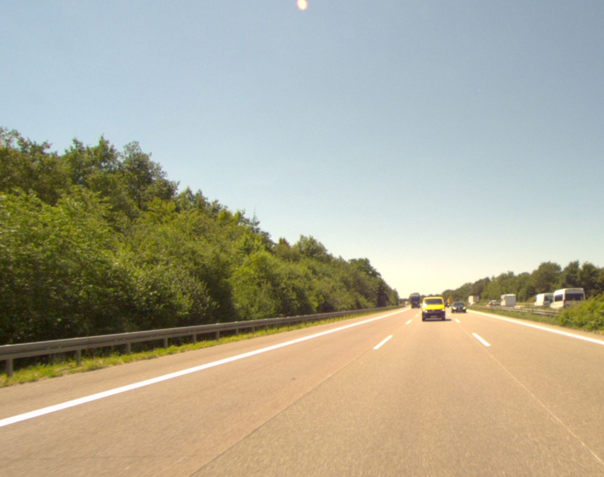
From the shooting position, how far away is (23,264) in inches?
842

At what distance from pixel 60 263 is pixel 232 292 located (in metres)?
13.5

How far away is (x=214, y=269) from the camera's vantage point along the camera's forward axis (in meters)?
32.1

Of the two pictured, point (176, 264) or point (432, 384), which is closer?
point (432, 384)

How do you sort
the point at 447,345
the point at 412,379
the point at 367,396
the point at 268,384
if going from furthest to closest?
the point at 447,345
the point at 268,384
the point at 412,379
the point at 367,396

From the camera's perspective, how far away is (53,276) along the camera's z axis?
22.9 metres

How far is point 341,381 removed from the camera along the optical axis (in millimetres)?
9541

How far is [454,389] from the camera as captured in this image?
304 inches

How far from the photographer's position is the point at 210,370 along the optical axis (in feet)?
42.3

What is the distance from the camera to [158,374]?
1245cm

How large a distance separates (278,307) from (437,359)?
3020cm

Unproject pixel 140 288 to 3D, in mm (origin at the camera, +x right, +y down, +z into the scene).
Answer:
(-7190, 2584, 24666)

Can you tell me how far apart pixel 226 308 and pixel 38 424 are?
24818mm

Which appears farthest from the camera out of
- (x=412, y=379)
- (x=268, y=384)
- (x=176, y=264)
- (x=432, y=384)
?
(x=176, y=264)

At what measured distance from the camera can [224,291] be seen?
32.4 m

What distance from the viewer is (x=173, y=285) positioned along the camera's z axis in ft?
95.4

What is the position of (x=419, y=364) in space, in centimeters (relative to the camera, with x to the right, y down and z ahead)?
(298, 318, 1098)

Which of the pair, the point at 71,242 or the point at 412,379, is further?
the point at 71,242

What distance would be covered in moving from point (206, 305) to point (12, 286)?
1044 centimetres

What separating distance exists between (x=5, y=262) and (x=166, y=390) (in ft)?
39.3

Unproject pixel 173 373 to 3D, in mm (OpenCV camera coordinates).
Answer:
(-3043, 3457, 12483)

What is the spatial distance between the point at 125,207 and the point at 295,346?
30435 mm

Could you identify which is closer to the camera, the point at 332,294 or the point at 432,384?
the point at 432,384
